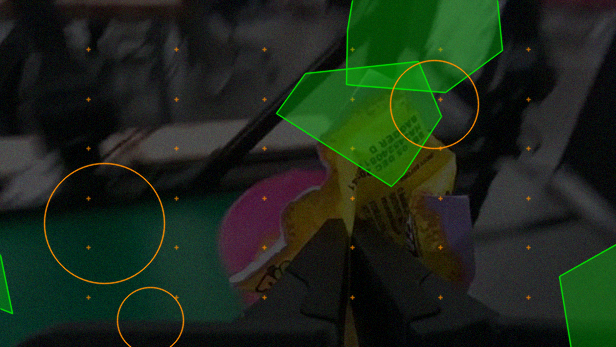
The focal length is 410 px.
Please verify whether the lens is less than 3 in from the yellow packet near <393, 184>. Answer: No
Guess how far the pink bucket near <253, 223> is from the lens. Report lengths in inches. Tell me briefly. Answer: That's 13.2 in.
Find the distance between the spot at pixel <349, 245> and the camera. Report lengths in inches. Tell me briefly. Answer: Close to 3.6 in.
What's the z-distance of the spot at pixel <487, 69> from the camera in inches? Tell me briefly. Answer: 104.0 in, roughly.
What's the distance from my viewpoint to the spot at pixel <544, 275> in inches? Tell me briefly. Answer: The spot at pixel <544, 275> sits about 63.8 in away.
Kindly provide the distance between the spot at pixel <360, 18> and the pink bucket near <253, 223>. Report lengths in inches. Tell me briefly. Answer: Around 11.3 in.
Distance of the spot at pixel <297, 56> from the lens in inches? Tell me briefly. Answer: Maybe 132.7 in.
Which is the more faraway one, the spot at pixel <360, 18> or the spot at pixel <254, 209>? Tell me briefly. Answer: It's the spot at pixel <360, 18>.
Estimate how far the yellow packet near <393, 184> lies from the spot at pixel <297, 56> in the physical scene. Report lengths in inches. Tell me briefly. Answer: 133.8 in
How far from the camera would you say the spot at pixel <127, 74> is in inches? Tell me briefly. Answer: Depth: 100.4 in.
